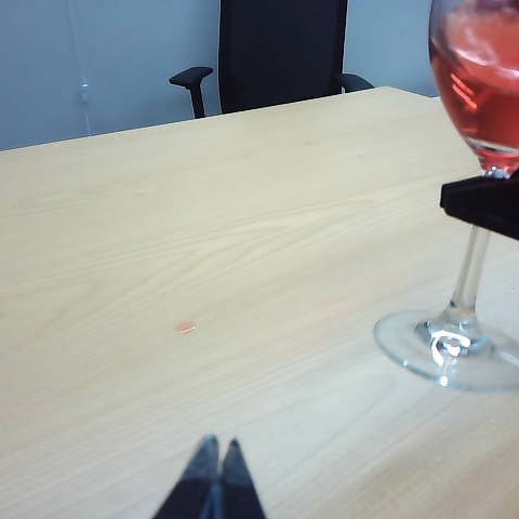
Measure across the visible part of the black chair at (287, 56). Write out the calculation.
Real size: about 44.5 cm
Edges: (218, 56), (342, 56)
Apparent size = 342 - 218 = 124 px
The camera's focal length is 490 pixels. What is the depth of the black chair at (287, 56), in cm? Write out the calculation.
Depth = focal length * real size / apparent size = 490 * 44.5 / 124 = 175.8 cm
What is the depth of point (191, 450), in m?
0.259
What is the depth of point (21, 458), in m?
0.254
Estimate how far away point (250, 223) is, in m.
0.475
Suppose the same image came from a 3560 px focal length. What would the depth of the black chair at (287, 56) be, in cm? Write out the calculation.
Depth = focal length * real size / apparent size = 3560 * 44.5 / 124 = 1277.6 cm
